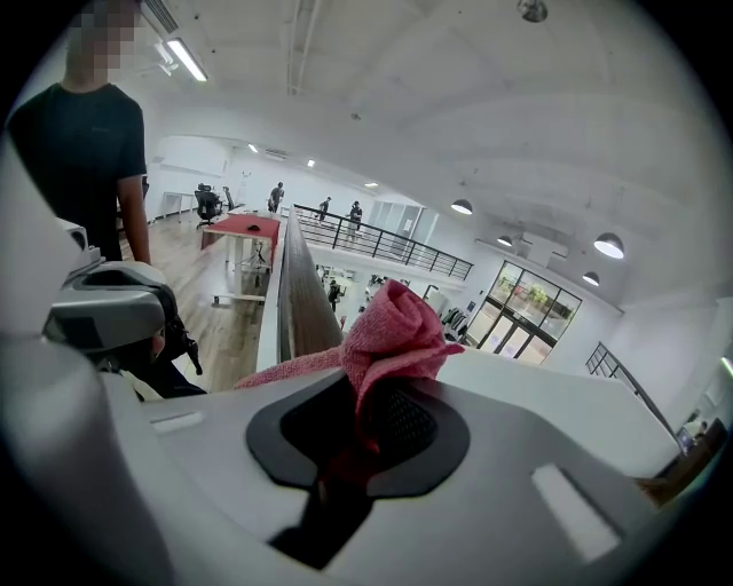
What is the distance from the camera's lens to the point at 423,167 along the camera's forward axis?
3630mm

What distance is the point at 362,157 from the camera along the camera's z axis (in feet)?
10.993

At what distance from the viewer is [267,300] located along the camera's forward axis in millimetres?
1523

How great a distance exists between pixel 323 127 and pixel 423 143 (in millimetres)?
2137

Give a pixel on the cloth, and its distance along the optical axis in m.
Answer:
[391, 332], 0.091 m

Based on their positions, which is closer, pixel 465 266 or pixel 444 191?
pixel 444 191

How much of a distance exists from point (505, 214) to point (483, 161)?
2.237 meters

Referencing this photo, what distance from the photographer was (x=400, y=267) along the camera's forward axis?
4.854m

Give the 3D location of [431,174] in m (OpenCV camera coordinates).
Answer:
(1.642, -2.787, 3.776)

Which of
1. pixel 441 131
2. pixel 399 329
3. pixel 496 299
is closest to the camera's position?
pixel 399 329

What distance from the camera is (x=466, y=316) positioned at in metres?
6.178

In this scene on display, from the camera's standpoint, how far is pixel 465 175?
11.344ft

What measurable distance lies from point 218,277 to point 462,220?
6.210 m

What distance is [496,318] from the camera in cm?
542.2

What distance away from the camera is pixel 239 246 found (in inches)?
51.55

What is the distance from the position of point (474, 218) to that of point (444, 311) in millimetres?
3994

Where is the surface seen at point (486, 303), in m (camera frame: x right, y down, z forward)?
(4.616, 0.744, 5.837)

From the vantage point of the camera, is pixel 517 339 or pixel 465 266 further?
pixel 465 266
